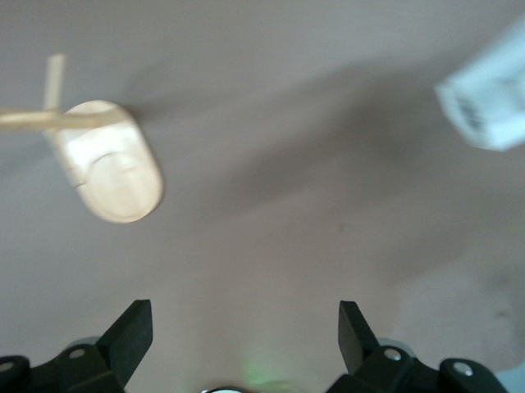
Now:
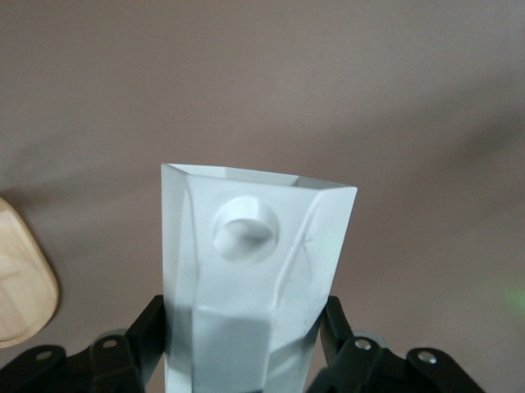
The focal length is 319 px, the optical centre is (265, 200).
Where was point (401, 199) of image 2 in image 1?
[449, 126]
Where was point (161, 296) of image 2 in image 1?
on the gripper
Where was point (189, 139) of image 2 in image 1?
[262, 66]
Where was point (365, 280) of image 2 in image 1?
[409, 199]
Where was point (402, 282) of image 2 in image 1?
[445, 205]
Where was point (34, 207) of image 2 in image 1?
[146, 118]
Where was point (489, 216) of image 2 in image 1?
out of view
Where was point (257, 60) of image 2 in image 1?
out of view
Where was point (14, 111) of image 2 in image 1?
[133, 43]
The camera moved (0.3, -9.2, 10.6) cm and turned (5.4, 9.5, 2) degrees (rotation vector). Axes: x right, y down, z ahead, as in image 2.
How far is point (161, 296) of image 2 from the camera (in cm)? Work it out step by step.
Same point in image 1: it moves with the camera, so can't triangulate
Estimated depth ≈ 14.8 cm
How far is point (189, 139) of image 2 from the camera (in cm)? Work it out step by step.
Same point in image 1: (262, 66)
Lens distortion: small
With the camera's turn undone = (262, 66) rotated by (-5.4, -9.5, -2) degrees = (205, 99)
Parallax in y = 99 - 139 = -40 px
Pixels from centre = 99 - 200 = -101 px
Depth = (focal length × move down - pixels from centre × move ahead) / parallax = (319 × (-9.2) - (-101) × 10.6) / (-40) = (-2934.8 - (-1070.6)) / (-40) = -1864.2 / (-40) = 46.6 cm
